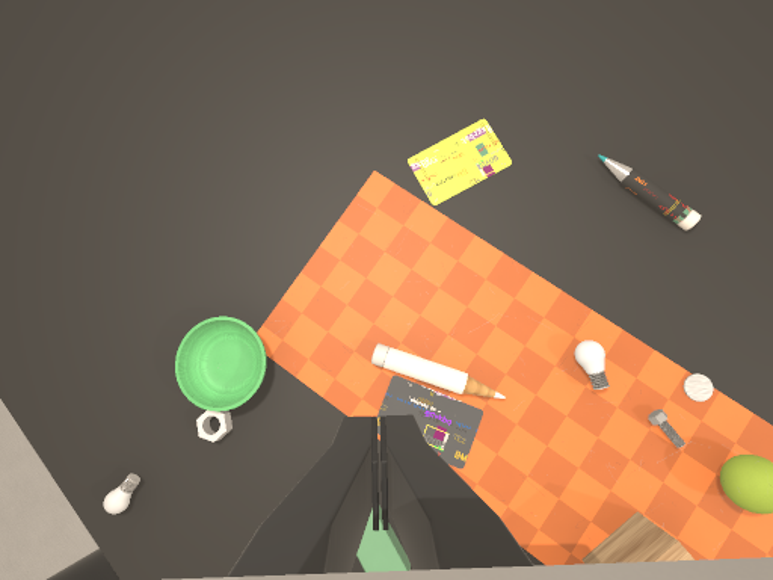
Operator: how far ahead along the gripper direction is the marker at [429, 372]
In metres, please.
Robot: Approx. 0.244m.
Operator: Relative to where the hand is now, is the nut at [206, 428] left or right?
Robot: Left.
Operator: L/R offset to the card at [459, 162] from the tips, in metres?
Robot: Right 0.081m.
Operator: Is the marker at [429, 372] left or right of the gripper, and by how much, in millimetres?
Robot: Right 46mm.
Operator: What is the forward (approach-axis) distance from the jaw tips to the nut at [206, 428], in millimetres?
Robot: Approx. 261mm.
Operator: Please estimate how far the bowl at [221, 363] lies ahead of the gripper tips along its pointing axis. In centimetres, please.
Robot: Approx. 28.1cm.
